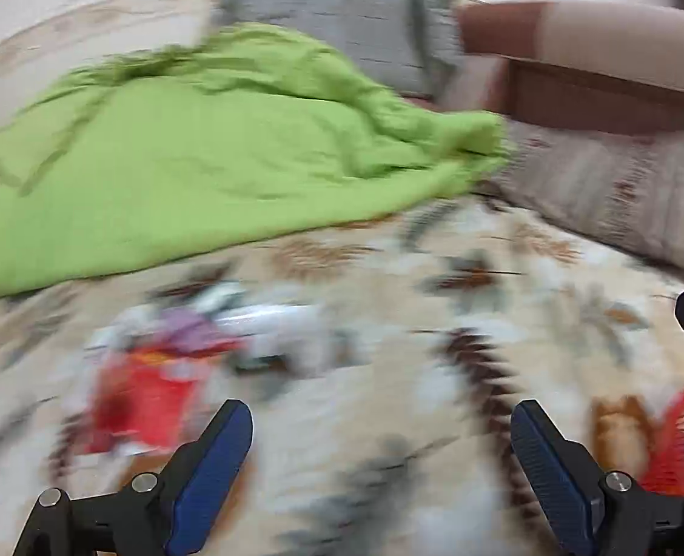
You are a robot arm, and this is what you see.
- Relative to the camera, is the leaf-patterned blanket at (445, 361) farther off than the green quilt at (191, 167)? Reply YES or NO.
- NO
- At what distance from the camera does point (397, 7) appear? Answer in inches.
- Point (397, 7) sits about 33 inches away.
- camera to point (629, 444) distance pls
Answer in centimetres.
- Around 22 centimetres.
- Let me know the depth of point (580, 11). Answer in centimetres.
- Close to 60 centimetres.
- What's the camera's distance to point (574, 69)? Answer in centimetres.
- I'd estimate 67 centimetres.
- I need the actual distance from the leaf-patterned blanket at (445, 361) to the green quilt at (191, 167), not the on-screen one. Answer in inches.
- Somewhere around 21 inches.
